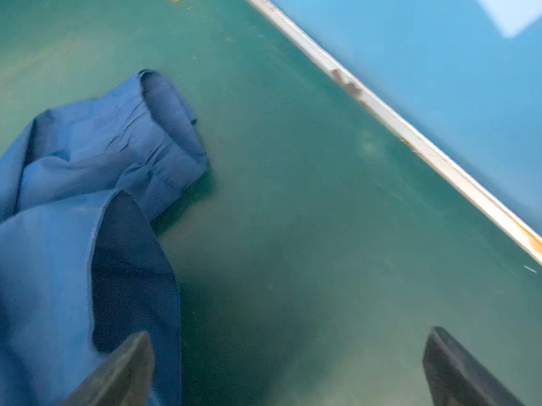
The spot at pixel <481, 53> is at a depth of 17.9 centimetres.
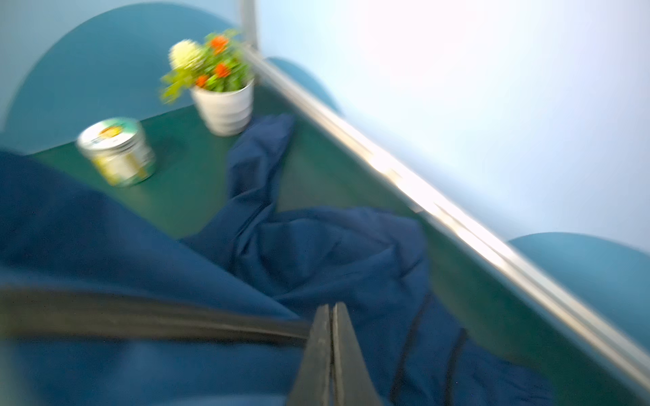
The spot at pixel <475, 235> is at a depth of 40.1 centimetres.
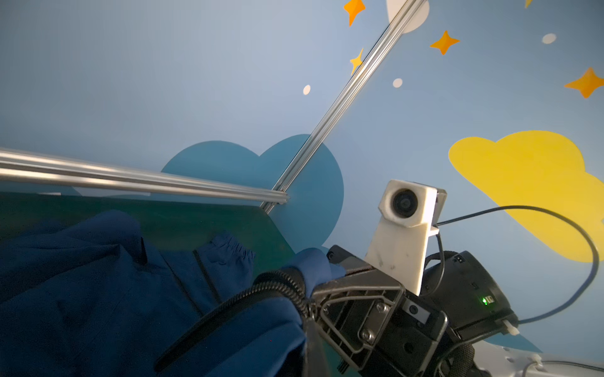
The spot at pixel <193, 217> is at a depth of 52.7 centimetres.
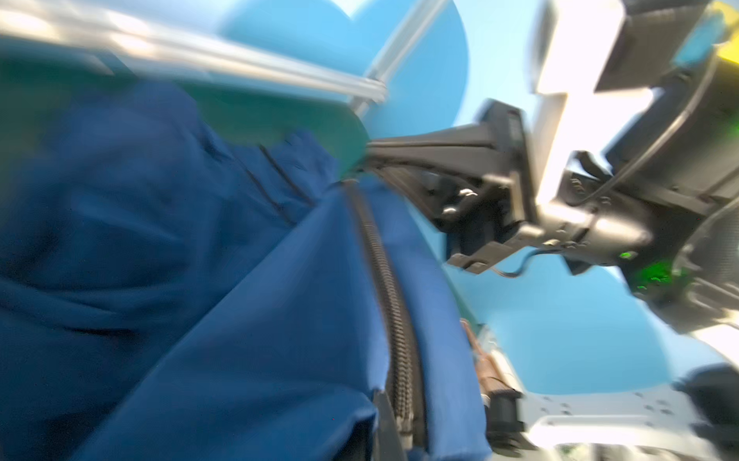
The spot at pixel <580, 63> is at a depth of 10.2 centimetres.
